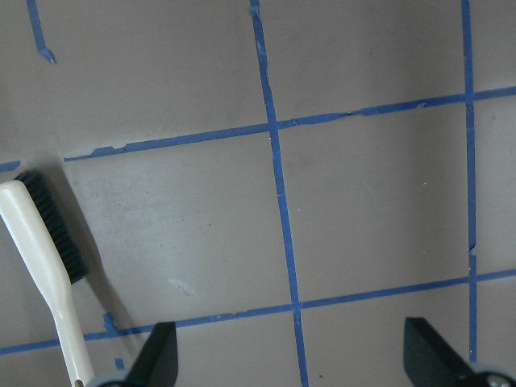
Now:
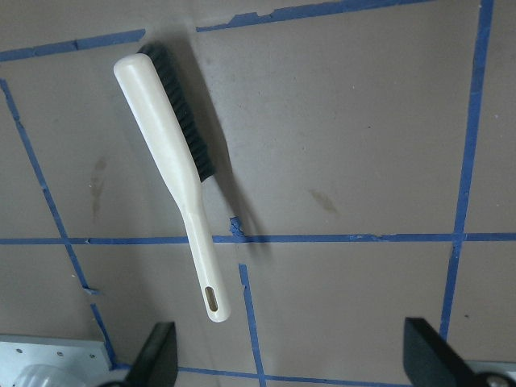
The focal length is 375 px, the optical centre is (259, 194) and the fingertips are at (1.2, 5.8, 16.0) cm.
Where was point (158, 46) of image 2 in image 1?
[34, 172]
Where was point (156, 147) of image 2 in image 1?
[28, 254]
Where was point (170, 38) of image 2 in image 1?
[44, 166]
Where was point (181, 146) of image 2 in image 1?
[51, 252]
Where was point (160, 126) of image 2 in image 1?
[32, 236]
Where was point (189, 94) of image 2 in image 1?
[62, 209]
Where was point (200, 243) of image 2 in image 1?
[70, 339]
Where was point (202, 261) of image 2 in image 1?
[72, 355]
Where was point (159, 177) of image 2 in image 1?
[31, 282]
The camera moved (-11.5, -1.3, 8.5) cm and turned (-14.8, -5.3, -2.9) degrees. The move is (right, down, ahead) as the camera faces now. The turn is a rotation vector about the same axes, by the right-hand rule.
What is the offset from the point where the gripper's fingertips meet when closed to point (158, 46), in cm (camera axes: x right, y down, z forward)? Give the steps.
Same point in image 1: (34, 172)
Lens distortion: small
With the camera's turn undone = (34, 172) rotated by (14.8, 5.3, 2.9) degrees = (72, 64)
Disparity in x = 72 - 158 = -86 px
Pixels from centre = 72 - 259 = -187 px
Depth = (focal length · move right - pixels from centre · move ahead) / disparity = (375 · (-11.5) - (-187) · 8.5) / (-86) = (-4312.5 - (-1589.5)) / (-86) = -2723 / (-86) = 31.7 cm
Right of the camera = (x - centre x) · depth / focal length = (158 - 259) · 31.7 / 375 = -8.5 cm
Down from the camera = (y - centre y) · depth / focal length = (46 - 194) · 31.7 / 375 = -12.5 cm
Offset = (right, down, depth) - fingertips = (-8.5, -12.5, 31.7) - (1.2, 5.8, 16.0) = (-9.7, -18.3, 15.7) cm
Between the fingers? no
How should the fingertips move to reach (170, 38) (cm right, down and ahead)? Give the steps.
Same point in image 1: (44, 166)
Lens distortion: small
With the camera's turn undone = (44, 166) rotated by (14.8, 5.3, 2.9) degrees = (82, 58)
Disparity in x = 82 - 170 = -88 px
Pixels from centre = 82 - 259 = -177 px
Depth = (focal length · move right - pixels from centre · move ahead) / disparity = (375 · (-11.5) - (-177) · 8.5) / (-88) = (-4312.5 - (-1504.5)) / (-88) = -2808 / (-88) = 31.9 cm
Right of the camera = (x - centre x) · depth / focal length = (170 - 259) · 31.9 / 375 = -7.6 cm
Down from the camera = (y - centre y) · depth / focal length = (38 - 194) · 31.9 / 375 = -13.3 cm
Offset = (right, down, depth) - fingertips = (-7.6, -13.3, 31.9) - (1.2, 5.8, 16.0) = (-8.8, -19.1, 15.9) cm
Between the fingers? no
